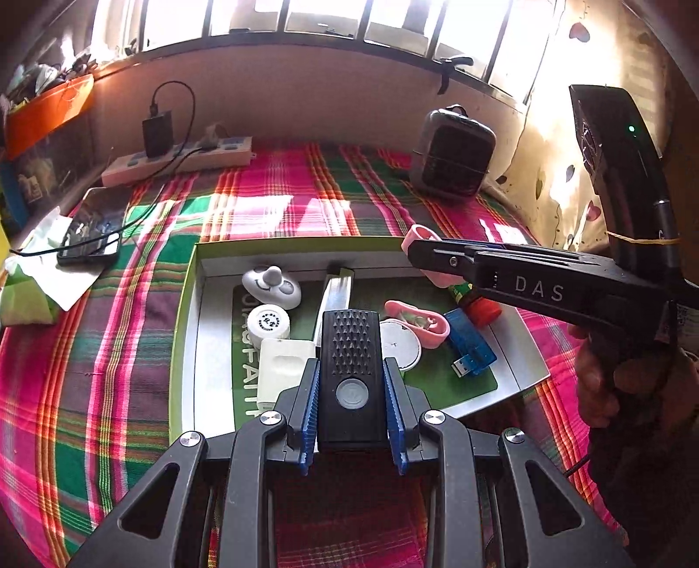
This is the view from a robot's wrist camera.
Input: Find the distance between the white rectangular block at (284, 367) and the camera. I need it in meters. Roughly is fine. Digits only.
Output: 0.14
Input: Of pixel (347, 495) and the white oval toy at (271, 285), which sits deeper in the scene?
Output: white oval toy at (271, 285)
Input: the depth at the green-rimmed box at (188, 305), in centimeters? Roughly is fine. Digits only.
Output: 15
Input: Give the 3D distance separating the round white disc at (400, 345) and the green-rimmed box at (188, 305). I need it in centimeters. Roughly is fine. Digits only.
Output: 14
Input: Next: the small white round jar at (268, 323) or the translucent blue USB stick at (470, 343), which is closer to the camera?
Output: small white round jar
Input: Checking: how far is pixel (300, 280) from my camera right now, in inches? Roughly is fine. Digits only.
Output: 8
